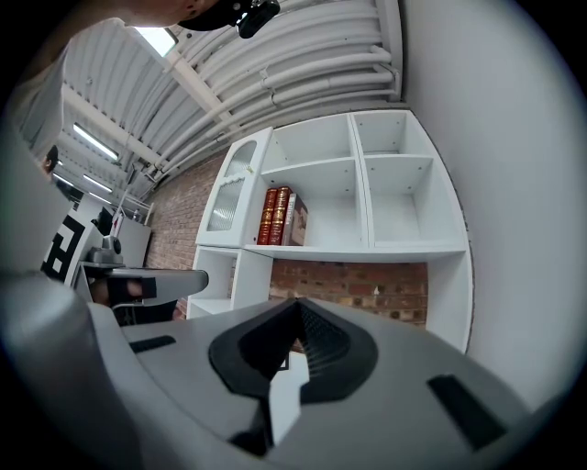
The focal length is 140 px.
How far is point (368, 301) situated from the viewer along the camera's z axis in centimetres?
53.0

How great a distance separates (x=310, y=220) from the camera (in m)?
0.675

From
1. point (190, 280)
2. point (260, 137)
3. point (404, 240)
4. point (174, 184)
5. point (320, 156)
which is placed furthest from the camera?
point (174, 184)

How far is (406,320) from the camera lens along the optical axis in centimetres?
43.9

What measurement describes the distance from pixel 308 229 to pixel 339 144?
501 millimetres

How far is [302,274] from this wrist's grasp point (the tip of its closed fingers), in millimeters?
590

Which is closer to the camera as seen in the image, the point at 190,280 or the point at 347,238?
the point at 190,280

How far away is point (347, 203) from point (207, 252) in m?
0.710

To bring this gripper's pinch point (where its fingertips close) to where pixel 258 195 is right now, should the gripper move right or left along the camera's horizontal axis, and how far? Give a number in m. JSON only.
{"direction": "left", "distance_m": 0.150}

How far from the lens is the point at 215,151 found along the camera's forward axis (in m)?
1.591

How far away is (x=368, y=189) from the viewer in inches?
14.76

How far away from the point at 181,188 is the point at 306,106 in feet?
6.532

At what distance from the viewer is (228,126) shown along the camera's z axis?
1.182 metres

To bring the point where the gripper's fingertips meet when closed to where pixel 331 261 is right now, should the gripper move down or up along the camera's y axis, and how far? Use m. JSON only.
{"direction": "down", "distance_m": 0.071}

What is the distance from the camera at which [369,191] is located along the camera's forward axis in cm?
37.3

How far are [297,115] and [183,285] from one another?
1530 mm

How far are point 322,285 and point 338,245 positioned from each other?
0.679 ft

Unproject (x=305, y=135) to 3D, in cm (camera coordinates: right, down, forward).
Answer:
(5.1, -51.7, 65.7)

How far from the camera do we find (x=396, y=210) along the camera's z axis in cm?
54.4

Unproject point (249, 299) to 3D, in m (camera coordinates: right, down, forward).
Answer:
(-0.180, 0.263, 0.494)

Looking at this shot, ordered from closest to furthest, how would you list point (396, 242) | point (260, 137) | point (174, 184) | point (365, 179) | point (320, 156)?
point (396, 242) → point (365, 179) → point (260, 137) → point (320, 156) → point (174, 184)

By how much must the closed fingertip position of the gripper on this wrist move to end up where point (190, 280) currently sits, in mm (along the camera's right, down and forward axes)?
(-100, -4, 10)

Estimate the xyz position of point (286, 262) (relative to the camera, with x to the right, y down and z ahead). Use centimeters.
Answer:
(-5.1, 15.9, 72.3)

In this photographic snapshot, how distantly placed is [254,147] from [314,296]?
0.808 metres

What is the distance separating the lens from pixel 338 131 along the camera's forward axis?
60.5 centimetres

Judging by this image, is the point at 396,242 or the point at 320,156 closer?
the point at 396,242

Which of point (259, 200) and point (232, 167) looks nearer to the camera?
point (259, 200)
